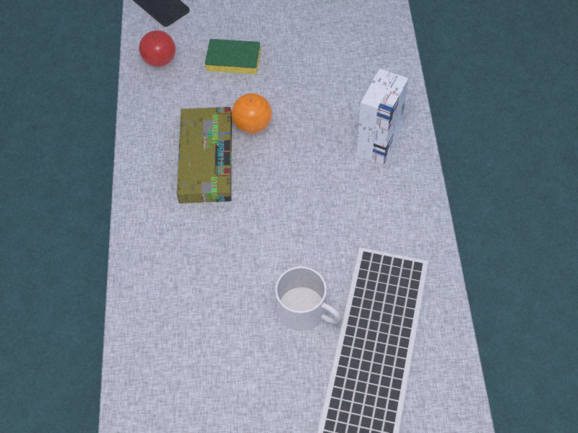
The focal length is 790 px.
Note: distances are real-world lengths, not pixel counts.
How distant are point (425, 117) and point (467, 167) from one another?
0.960m

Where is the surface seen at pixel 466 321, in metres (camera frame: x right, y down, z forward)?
(0.315, 0.187, 1.402)

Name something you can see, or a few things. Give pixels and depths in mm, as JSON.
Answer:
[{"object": "box", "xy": [204, 155], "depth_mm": 1559}, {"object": "mug", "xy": [303, 296], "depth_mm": 1430}]

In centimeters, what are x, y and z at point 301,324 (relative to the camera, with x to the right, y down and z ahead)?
(2.2, 18.8, 137.3)

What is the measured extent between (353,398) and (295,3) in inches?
36.90

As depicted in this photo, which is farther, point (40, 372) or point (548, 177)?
point (548, 177)

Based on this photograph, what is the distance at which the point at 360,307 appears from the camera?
4.611 ft

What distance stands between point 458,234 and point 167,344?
50.13 inches

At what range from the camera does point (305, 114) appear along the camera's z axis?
164.8 centimetres

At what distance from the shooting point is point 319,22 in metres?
1.781

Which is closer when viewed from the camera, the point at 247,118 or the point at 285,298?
the point at 285,298

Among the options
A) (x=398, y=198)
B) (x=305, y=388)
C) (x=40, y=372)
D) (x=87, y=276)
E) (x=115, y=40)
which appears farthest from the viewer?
(x=115, y=40)

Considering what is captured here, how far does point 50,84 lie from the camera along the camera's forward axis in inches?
109.17

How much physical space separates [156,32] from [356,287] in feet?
2.323

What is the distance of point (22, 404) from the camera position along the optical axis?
218.4cm

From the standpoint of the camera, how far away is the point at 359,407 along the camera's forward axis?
1311 millimetres

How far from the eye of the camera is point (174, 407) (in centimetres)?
133.6

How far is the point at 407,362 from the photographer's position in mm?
1351
